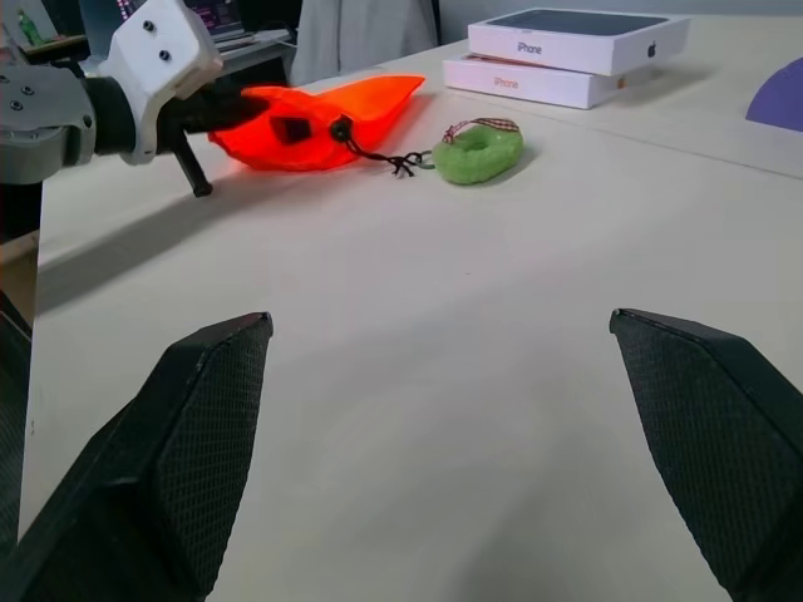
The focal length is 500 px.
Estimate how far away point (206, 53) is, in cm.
28.8
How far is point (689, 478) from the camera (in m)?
0.074
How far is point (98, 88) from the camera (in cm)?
30.1
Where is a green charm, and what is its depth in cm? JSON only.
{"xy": [469, 157], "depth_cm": 32.6}
